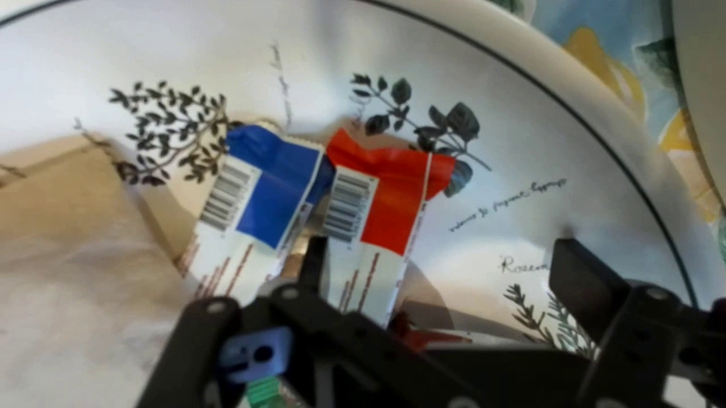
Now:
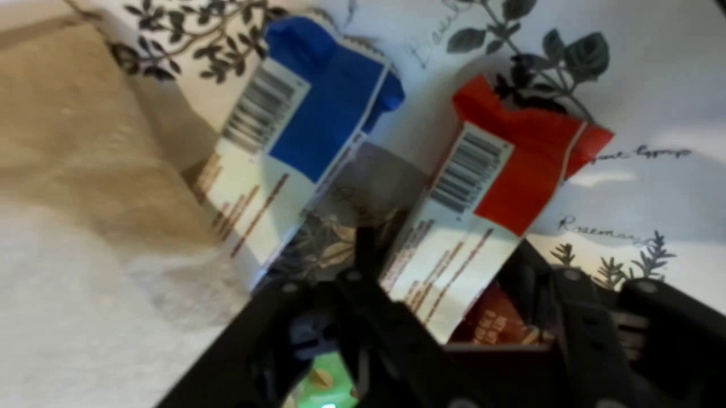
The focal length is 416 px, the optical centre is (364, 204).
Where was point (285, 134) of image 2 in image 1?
[246, 211]
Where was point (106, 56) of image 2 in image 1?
[112, 171]
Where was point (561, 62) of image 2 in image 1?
[448, 128]
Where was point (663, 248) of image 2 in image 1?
hidden
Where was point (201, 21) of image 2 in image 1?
[181, 138]
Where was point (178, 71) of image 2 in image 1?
[167, 177]
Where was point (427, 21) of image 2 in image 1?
[345, 115]
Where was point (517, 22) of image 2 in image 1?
[406, 105]
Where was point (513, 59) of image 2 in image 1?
[415, 132]
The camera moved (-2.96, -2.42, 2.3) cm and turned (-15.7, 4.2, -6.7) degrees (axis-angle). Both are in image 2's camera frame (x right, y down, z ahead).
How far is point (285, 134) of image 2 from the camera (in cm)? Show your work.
Same point in image 1: (246, 211)
Lens distortion: small
Corrected for the turn = (246, 211) rotated by (15.7, -4.2, 6.7) degrees = (214, 77)
Parallax in x = 214 - 285 = -71 px
Pixels from centre = 214 - 364 = -150 px
Depth = (focal length * move right - pixels from centre * move ahead) / parallax = (416 * (-2.96) - (-150) * 2.3) / (-71) = (-1231.36 - (-345)) / (-71) = -886.36 / (-71) = 12.5 cm
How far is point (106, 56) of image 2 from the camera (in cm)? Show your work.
Same point in image 1: (112, 171)
Lens distortion: small
Corrected for the turn = (112, 171) rotated by (15.7, -4.2, 6.7) degrees = (60, 10)
Parallax in x = 60 - 106 = -46 px
Pixels from centre = 60 - 364 = -304 px
Depth = (focal length * move right - pixels from centre * move ahead) / parallax = (416 * (-2.96) - (-304) * 2.3) / (-46) = (-1231.36 - (-699.2)) / (-46) = -532.16 / (-46) = 11.6 cm
